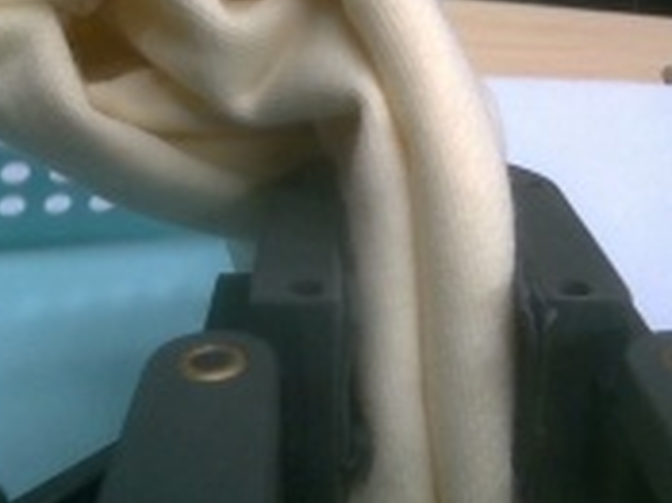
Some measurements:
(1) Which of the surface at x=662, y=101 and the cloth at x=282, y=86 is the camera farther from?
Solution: surface at x=662, y=101
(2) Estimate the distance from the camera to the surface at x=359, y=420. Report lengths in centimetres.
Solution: 8.6
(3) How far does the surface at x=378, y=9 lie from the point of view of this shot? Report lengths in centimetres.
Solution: 8.5
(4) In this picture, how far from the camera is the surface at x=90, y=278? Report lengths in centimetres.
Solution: 29.1
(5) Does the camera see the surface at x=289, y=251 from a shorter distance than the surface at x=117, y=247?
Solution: Yes
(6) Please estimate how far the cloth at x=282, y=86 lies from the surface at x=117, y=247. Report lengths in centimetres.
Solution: 22.8
